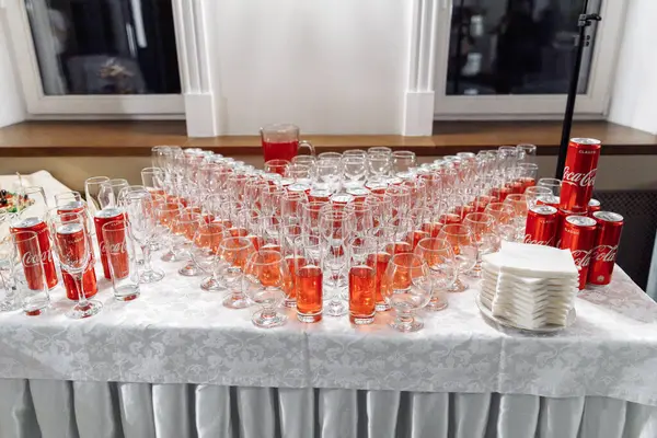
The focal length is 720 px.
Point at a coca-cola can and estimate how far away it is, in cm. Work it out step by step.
Position in the image: (579, 174)
Endpoints: (572, 210), (587, 138)
Apparent size = √((587 - 572)² + (210 - 138)²) = 74 px
Real size ≈ 13.1 cm
Distance = focal length × real size / apparent size = 720 × 13.1 / 74 = 127.5 cm
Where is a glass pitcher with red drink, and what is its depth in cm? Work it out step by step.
Position in the image: (283, 141)
Endpoints: (261, 137), (313, 147)
Apparent size = √((313 - 261)² + (147 - 137)²) = 53 px
Real size ≈ 14.2 cm
Distance = focal length × real size / apparent size = 720 × 14.2 / 53 = 192.9 cm
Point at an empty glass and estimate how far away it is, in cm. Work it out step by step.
Position in the image: (406, 289)
Endpoints: (406, 253), (406, 331)
Apparent size = 331 - 253 = 78 px
Real size ≈ 13.2 cm
Distance = focal length × real size / apparent size = 720 × 13.2 / 78 = 121.8 cm
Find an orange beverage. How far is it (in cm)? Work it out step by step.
Position in the image: (362, 295)
Endpoints: (361, 323), (362, 265)
Apparent size = √((362 - 361)² + (323 - 265)²) = 58 px
Real size ≈ 9.6 cm
Distance = focal length × real size / apparent size = 720 × 9.6 / 58 = 119.2 cm
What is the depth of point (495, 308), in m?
1.17
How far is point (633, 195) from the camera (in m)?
2.19
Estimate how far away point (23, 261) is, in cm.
124.5
